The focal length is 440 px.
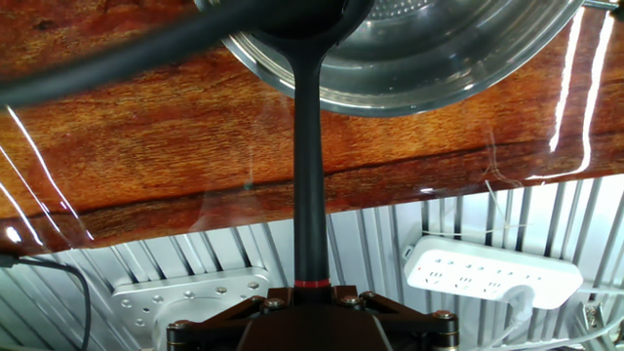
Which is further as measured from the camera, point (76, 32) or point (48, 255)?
point (48, 255)

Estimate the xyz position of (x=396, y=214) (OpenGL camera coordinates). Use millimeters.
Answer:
(101, -40, -550)

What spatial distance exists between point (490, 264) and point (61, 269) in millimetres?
565

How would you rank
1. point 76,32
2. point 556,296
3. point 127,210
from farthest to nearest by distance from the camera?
point 556,296 > point 127,210 > point 76,32

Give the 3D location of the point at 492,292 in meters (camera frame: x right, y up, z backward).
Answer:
(0.243, -0.151, -0.606)

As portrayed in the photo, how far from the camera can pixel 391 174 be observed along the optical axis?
510 mm

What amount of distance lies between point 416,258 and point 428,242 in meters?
0.027

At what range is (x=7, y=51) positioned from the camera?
410 millimetres

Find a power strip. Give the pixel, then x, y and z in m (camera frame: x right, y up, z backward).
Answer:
[487, 278], at (0.229, -0.129, -0.589)

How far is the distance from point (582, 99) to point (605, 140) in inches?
2.68

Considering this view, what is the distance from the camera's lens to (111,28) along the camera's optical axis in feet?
1.313

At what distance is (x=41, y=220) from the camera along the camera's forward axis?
0.539 metres

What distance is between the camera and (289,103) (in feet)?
1.481

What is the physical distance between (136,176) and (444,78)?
0.350m

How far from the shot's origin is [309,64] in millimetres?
198

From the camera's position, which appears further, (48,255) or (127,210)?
(48,255)

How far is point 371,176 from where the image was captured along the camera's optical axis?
20.14 inches

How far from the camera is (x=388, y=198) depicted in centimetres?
53.2
